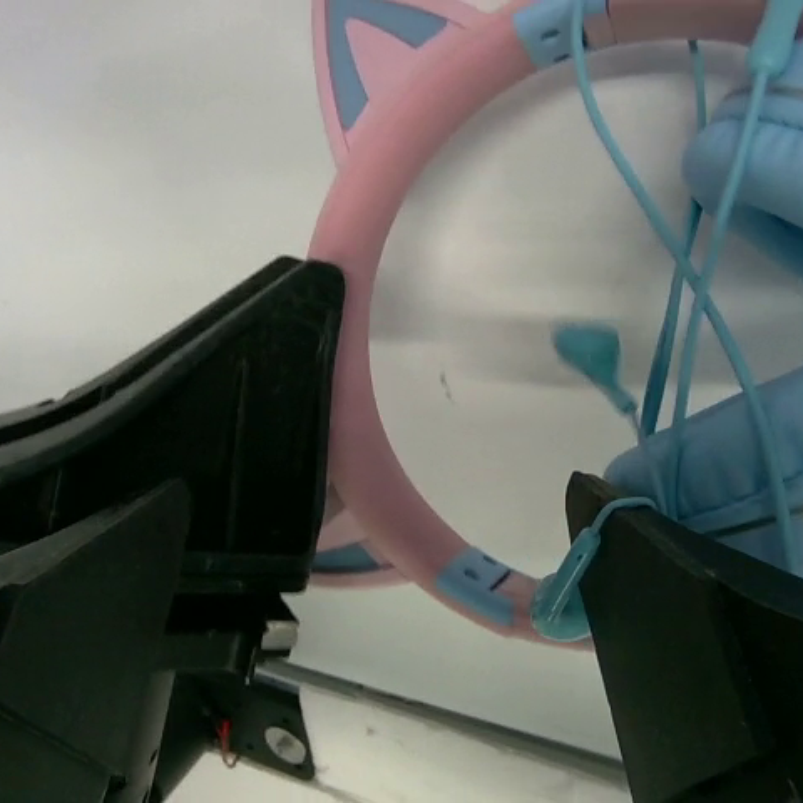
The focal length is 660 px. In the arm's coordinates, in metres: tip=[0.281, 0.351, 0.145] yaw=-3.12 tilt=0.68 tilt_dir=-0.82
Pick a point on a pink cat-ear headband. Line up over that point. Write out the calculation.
Pink cat-ear headband: at (409, 67)
Going straight down, the gripper lands at: (531, 355)
Error right in the image ≈ -0.020 m
Error up in the image ≈ 0.091 m
Image right, in the arm's axes = (cos(yaw), sin(yaw)) = (cos(-3.12), sin(-3.12)) = (-1.000, -0.022)
Image up, in the arm's axes = (-sin(yaw), cos(yaw)) = (0.022, -1.000)
Move = error right × image right + error up × image up = -0.020 × (-1.000, -0.022) + 0.091 × (0.022, -1.000) = (0.022, -0.091) m
Goal = tip + move = (0.281, 0.351) + (0.022, -0.091) = (0.303, 0.260) m
Length of the move = √(0.022² + (-0.091)²) = 0.094 m
Lined up before the move (within 0.02 m)? 0.094 ≥ 0.02, so no
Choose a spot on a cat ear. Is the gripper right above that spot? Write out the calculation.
Cat ear: at (368, 40)
Going straight down, the gripper lands at: (531, 355)
Error right in the image ≈ -0.033 m
Error up in the image ≈ 0.099 m
Image right, in the arm's axes = (cos(yaw), sin(yaw)) = (cos(-3.12), sin(-3.12)) = (-1.000, -0.022)
Image up, in the arm's axes = (-sin(yaw), cos(yaw)) = (0.022, -1.000)
Move = error right × image right + error up × image up = -0.033 × (-1.000, -0.022) + 0.099 × (0.022, -1.000) = (0.035, -0.098) m
Goal = tip + move = (0.281, 0.351) + (0.035, -0.098) = (0.316, 0.253) m
Length of the move = √(0.035² + (-0.098)²) = 0.104 m
Lined up (within 0.02 m)? 0.104 ≥ 0.02, so no
